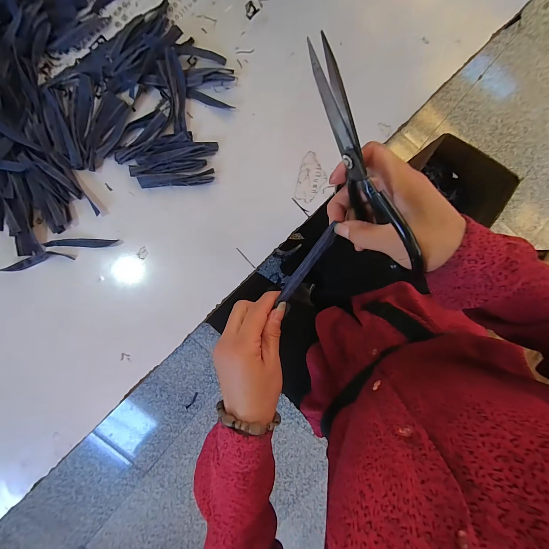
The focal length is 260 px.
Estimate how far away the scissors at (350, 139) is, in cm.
19.4
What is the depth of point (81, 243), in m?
0.32
